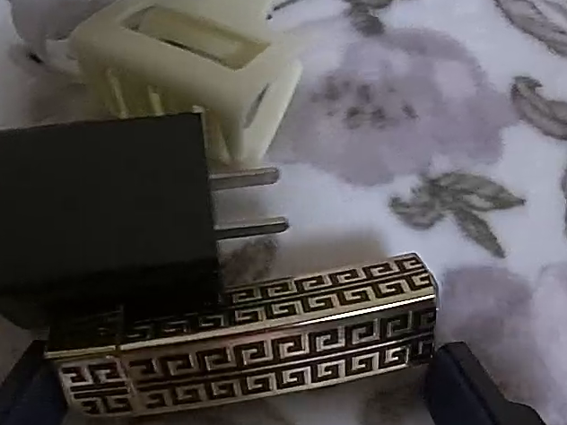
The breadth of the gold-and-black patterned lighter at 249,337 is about 24 mm.
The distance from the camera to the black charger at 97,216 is 109 mm.
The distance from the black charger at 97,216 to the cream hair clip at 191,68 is 40 mm.
